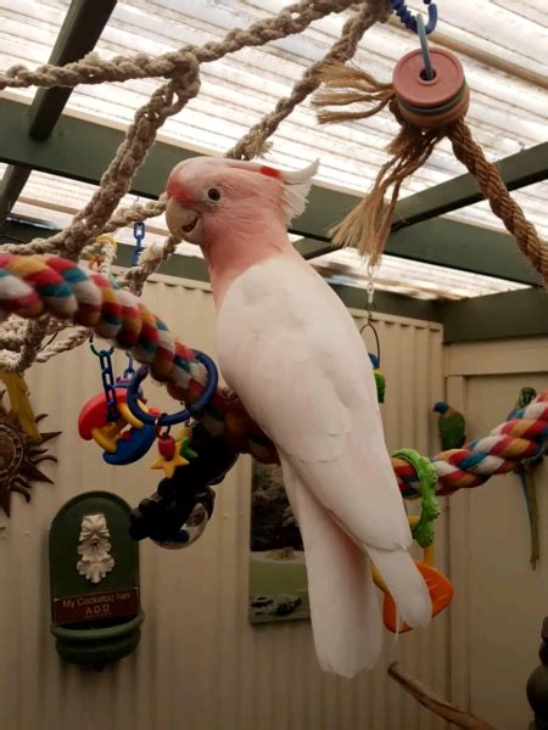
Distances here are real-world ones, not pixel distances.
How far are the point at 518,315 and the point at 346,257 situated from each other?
0.66 metres

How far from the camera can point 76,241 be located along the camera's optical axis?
697 mm

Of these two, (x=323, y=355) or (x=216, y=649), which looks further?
(x=216, y=649)

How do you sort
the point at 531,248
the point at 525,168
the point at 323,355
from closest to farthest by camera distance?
the point at 323,355 < the point at 531,248 < the point at 525,168

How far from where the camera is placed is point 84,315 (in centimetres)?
40

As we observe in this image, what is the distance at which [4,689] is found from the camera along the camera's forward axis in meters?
1.66

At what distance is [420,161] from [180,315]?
1358 mm

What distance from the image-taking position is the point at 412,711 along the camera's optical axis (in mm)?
2293

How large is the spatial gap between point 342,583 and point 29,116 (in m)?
1.06

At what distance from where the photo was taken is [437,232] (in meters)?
1.67

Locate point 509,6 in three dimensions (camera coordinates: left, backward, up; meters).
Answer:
(-0.37, -0.95, 0.56)

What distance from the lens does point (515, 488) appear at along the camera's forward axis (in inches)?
84.9

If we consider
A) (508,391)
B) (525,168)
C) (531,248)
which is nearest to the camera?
(531,248)

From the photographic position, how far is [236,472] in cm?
199

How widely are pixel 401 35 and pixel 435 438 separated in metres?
1.61

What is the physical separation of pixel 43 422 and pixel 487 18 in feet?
4.74

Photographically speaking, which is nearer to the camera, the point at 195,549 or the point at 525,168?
the point at 525,168

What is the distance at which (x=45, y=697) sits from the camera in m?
1.71

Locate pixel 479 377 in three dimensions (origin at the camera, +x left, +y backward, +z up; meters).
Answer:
(-0.79, -2.33, -0.05)

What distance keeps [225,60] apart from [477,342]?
1.55 meters

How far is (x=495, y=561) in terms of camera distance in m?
2.23

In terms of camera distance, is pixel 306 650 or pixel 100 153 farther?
pixel 306 650

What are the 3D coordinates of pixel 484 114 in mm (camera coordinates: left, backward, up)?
(-418, -1213, 498)
